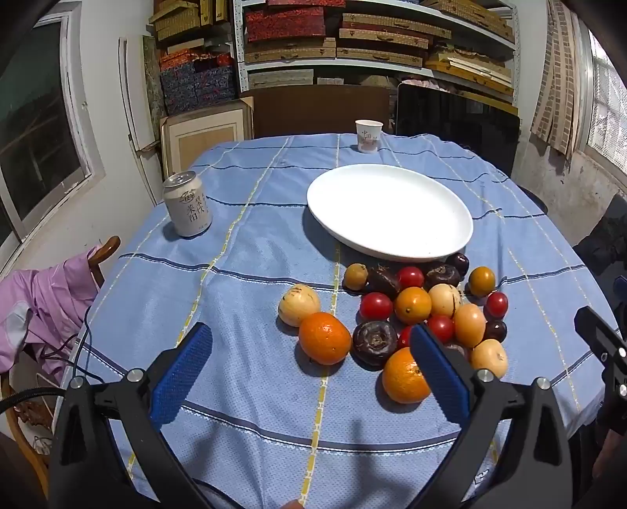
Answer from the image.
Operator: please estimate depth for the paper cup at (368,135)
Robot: It's about 55.0 cm away.
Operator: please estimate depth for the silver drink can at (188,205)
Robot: It's about 30.9 cm away.
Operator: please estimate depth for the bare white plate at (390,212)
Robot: It's about 36.1 cm away.
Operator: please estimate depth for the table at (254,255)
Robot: It's about 30.7 cm away.
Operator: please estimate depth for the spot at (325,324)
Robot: It's about 18.5 cm away.
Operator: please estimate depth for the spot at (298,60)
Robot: It's about 105.2 cm away.
